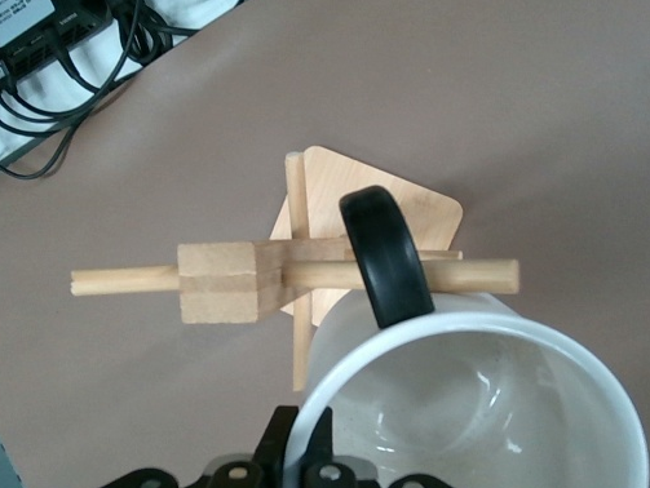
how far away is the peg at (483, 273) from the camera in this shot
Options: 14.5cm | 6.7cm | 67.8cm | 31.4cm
14.5cm
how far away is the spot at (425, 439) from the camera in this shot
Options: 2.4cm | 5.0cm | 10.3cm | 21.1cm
21.1cm
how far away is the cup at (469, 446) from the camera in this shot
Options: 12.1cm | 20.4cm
20.4cm
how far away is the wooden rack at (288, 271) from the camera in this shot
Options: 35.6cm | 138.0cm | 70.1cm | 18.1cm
18.1cm
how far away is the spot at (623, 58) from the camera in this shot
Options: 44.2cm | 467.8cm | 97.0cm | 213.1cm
44.2cm
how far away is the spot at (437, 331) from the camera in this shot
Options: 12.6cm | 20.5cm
12.6cm
